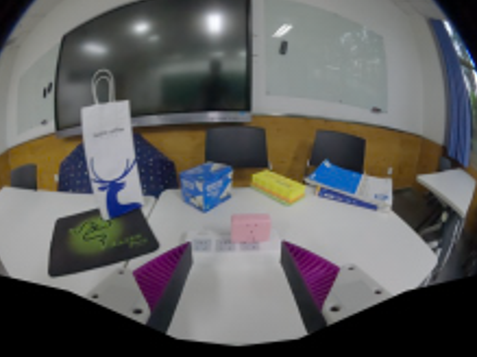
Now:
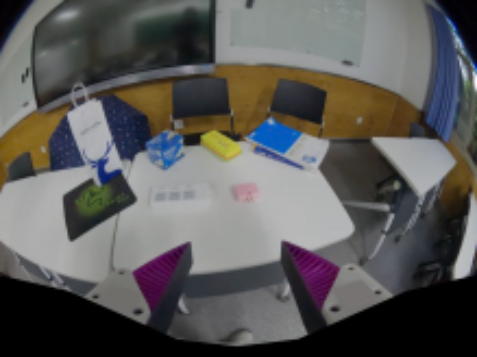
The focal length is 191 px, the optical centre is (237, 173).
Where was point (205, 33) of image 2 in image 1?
[242, 78]
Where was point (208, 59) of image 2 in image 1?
[244, 107]
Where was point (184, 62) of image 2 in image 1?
[219, 107]
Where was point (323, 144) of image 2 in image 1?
[387, 183]
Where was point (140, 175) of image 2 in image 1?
[167, 215]
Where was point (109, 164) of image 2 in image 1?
[125, 192]
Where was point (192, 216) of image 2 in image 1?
[255, 277]
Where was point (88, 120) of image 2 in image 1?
[106, 122]
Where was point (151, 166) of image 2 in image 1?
[184, 206]
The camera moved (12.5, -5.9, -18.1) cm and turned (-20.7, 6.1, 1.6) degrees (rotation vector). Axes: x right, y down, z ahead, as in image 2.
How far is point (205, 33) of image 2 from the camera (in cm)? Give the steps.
Match in image 1: (242, 78)
Lens distortion: too large to triangulate
Depth by eye ≈ 112.0 cm
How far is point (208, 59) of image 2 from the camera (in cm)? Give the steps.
Match in image 1: (244, 107)
Lens distortion: too large to triangulate
Depth by eye ≈ 128.1 cm
